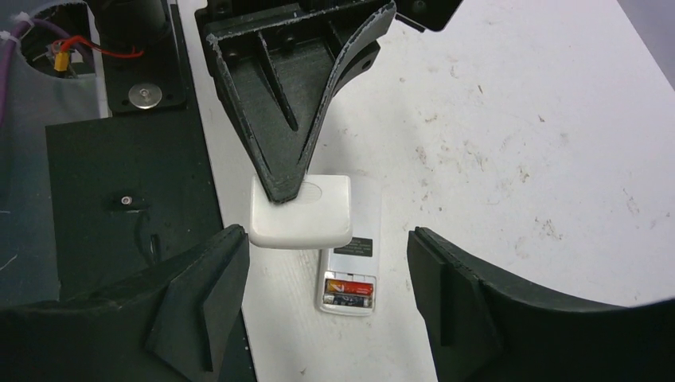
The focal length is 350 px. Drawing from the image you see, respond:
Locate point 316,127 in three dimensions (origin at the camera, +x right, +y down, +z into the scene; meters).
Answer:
(-0.009, -0.030, 0.168)

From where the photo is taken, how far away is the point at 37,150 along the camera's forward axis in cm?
30.5

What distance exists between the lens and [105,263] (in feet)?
0.941

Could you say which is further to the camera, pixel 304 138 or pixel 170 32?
pixel 170 32

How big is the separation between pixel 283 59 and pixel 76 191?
246 mm

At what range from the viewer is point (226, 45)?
6.27 inches

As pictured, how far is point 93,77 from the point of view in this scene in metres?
0.342

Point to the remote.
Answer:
(358, 239)

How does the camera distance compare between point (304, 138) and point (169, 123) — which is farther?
point (169, 123)

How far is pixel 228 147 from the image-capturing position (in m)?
0.347

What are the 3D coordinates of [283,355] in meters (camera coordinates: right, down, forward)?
(-0.044, 0.141, 0.295)

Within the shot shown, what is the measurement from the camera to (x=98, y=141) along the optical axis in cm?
31.9

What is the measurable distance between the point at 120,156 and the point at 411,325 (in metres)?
0.315

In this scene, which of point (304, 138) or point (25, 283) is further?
point (25, 283)

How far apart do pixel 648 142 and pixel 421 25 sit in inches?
18.54

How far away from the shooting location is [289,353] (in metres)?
0.296

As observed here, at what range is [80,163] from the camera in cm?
30.9

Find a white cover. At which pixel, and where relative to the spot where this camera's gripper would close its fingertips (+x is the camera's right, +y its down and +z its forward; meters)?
(301,213), offset (-0.013, -0.007, 0.015)

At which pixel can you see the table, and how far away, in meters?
(516, 159), 0.424 meters

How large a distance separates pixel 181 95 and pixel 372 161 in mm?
208
